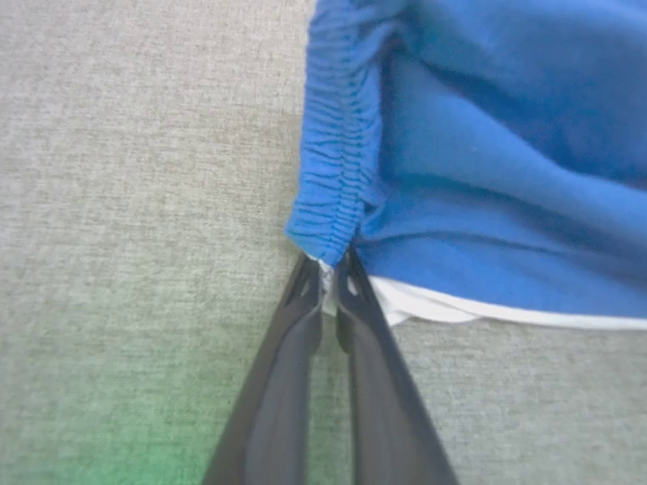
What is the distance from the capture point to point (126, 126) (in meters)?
0.106

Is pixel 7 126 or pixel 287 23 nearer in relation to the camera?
pixel 7 126

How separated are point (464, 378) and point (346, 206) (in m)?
0.056

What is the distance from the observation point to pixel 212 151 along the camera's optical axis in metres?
0.106

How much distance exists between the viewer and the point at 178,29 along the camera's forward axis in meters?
0.127

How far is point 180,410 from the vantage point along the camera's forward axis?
79 millimetres

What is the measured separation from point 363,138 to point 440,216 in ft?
0.114

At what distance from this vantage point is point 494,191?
10.1 cm

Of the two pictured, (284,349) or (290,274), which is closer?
(284,349)

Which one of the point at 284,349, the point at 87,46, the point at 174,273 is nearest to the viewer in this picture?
the point at 284,349

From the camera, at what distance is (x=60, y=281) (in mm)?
86

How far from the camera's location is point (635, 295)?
0.336 feet

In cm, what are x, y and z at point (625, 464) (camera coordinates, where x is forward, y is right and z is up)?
(8.6, 8.0, -5.9)

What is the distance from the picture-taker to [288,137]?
0.362 ft

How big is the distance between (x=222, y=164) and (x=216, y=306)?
4.6 cm

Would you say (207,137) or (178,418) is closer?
(178,418)

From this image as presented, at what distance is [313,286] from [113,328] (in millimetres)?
53

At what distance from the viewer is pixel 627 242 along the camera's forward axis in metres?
0.100

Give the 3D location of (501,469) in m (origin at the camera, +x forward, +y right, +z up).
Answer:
(0.082, 0.044, -0.057)

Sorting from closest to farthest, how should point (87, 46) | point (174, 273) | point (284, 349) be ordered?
1. point (284, 349)
2. point (174, 273)
3. point (87, 46)

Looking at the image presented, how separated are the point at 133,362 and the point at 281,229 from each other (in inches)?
2.03

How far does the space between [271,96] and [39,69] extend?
0.289 feet

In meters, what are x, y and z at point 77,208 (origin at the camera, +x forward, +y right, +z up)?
(0.094, -0.073, 0.010)
